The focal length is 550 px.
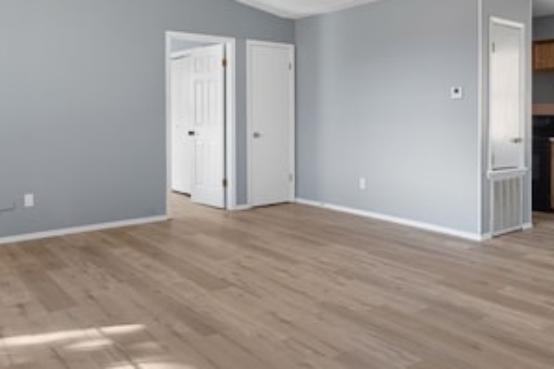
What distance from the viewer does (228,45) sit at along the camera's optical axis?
672 cm

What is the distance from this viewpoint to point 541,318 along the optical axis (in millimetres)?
3296

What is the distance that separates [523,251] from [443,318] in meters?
1.85

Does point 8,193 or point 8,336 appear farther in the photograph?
point 8,193

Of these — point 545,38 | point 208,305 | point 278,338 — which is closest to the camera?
point 278,338

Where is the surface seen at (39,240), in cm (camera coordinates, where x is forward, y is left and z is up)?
(562, 226, -50)

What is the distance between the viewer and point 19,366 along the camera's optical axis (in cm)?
297

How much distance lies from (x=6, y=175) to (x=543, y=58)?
20.4ft

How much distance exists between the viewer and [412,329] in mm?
3212

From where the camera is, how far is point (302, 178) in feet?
24.2

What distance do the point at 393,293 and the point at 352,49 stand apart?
3.48 meters

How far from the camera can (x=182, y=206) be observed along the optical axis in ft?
23.9

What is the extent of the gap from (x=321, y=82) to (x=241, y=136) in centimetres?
123

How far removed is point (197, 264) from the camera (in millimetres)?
4663

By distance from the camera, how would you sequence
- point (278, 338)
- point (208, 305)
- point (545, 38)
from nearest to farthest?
point (278, 338), point (208, 305), point (545, 38)

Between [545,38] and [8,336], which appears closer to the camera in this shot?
[8,336]

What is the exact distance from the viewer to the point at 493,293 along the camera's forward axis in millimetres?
3726

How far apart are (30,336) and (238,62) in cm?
430

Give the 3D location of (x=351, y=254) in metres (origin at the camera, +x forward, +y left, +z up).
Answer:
(4.78, -0.65, -0.58)

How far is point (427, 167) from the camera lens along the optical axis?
5613mm

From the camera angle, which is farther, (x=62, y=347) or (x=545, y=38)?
(x=545, y=38)

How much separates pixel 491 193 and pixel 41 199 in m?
4.40

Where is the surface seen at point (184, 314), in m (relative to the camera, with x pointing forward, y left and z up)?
(3.57, 0.55, -0.77)
